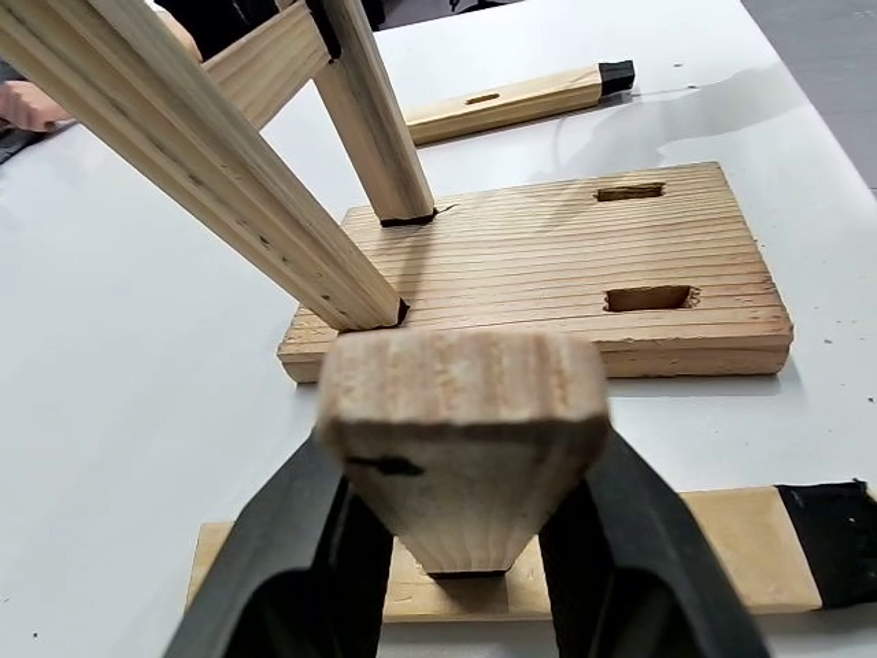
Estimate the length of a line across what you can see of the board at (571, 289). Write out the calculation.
Real span ≈ 16.3 cm
Edge pixels: (410, 310), (765, 264)
Span in pixels = √((765 − 410)² + (310 − 264)²) = 358 px
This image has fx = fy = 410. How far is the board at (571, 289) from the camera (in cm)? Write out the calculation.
Distance = focal length × real span / span in pixels = 410 × 16.3 / 358 = 18.7 cm
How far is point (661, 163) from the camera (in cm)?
28.9
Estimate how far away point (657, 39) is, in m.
0.421
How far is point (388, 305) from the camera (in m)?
0.202
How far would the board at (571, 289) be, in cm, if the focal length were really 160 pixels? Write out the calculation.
Distance = focal length × real span / span in pixels = 160 × 16.3 / 358 = 7.3 cm
